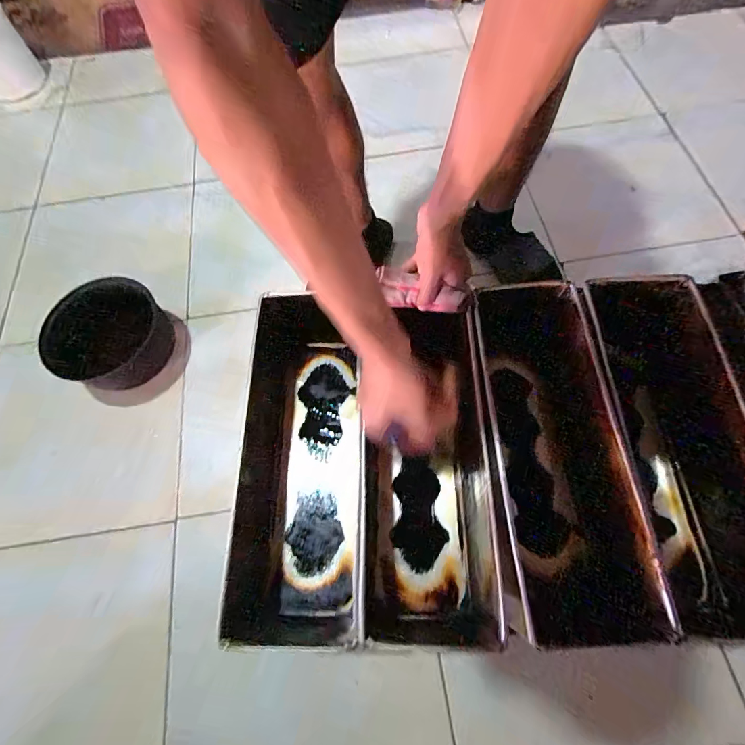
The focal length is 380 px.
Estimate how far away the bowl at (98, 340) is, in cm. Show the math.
Edges: (38, 335), (175, 335)
True size ≈ 25.8 cm
Size in pixels = 175 − 38 = 137 px
Distance = focal length × true size / size in pixels = 380 × 25.8 / 137 = 71.6 cm
